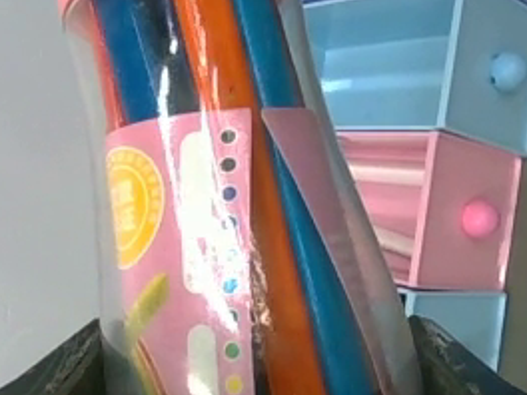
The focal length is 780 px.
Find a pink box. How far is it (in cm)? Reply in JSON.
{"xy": [438, 192], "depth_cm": 36.8}
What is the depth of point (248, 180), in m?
0.114
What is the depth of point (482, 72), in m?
0.376
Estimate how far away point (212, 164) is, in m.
0.115
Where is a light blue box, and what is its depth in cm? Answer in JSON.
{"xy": [402, 32], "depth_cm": 46.6}
